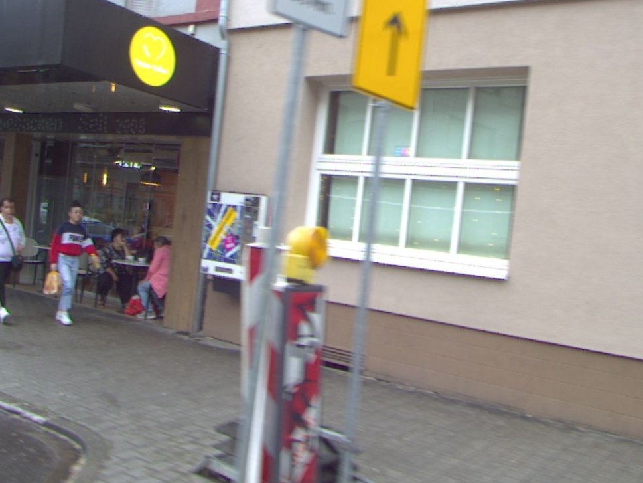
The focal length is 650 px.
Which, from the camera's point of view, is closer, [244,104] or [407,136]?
[407,136]

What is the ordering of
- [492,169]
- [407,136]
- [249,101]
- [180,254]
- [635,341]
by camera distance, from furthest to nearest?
[180,254] → [249,101] → [407,136] → [492,169] → [635,341]

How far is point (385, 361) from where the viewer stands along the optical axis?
7.12 metres

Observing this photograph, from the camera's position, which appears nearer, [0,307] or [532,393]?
[532,393]

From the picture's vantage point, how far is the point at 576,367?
5.96 m

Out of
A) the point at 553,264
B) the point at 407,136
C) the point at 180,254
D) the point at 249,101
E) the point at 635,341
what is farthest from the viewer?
the point at 180,254

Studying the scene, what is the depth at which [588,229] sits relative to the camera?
596cm

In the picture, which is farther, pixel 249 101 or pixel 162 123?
pixel 162 123

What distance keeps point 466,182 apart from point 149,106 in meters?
4.52

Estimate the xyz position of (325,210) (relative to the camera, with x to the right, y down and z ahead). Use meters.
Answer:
(0.07, -0.38, 8.60)

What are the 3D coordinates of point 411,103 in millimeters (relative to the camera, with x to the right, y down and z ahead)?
(509, -740, 3663)

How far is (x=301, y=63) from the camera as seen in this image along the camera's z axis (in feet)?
9.36

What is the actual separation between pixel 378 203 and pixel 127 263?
14.6ft

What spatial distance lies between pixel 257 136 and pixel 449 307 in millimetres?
3326

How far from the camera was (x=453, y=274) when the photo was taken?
6725mm

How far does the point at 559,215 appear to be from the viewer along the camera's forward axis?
6.15m

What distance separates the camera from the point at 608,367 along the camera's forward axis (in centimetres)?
582

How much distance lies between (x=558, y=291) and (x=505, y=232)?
1062 mm

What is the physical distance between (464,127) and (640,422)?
3.42 metres

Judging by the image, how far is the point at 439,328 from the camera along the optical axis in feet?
22.4

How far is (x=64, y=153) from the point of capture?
41.8ft

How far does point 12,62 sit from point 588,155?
241 inches

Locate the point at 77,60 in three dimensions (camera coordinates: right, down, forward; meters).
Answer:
(-2.54, -1.81, 7.05)
